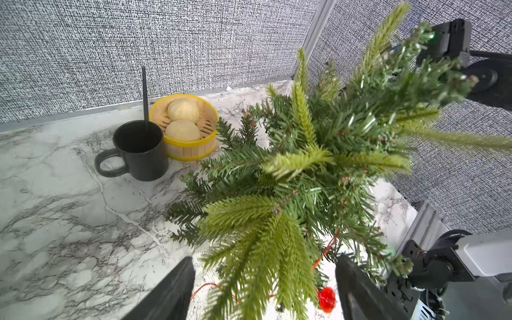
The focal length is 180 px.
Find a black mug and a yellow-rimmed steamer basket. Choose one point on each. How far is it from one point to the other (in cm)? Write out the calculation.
Black mug: pixel (137, 139), depth ~ 36.5 cm
Yellow-rimmed steamer basket: pixel (182, 150), depth ~ 41.1 cm
Gap in the image plane ~ 7.4 cm
Depth gap = 41.1 - 36.5 = 4.6 cm
Distance = sqrt(gap in the image plane**2 + depth gap**2) = sqrt(7.4**2 + 4.6**2) = 8.7 cm
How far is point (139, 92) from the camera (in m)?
0.505
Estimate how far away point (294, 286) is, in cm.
13.6
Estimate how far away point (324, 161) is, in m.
0.143
